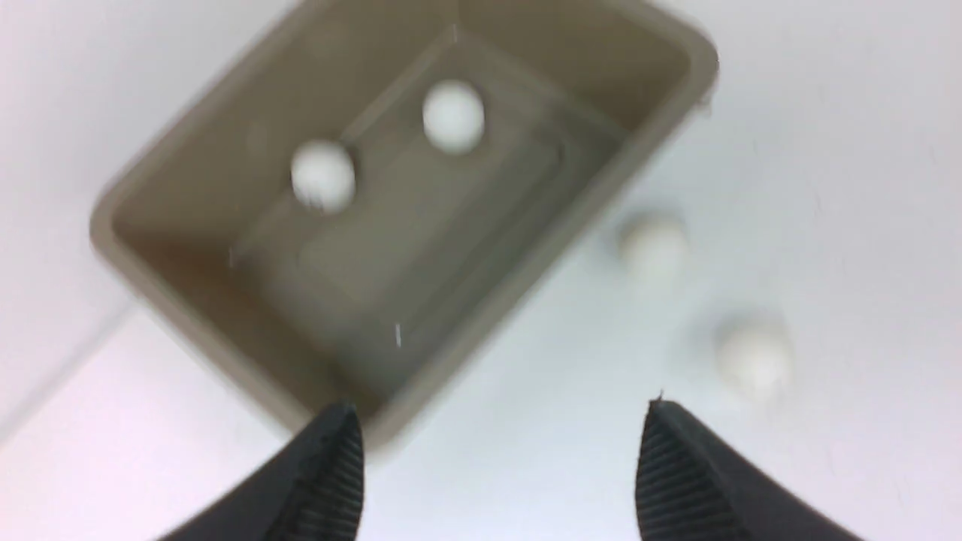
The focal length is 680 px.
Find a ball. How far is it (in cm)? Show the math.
Position in the image: (452, 102)
Endpoints: (453, 80), (453, 154)
Apparent size = 154 - 80 = 74 px
Real size: about 4.8 cm
Distance = focal length * real size / apparent size = 680 * 4.8 / 74 = 44.1 cm
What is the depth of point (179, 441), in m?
0.429
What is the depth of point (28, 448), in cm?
44.3
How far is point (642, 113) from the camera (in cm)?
43.1
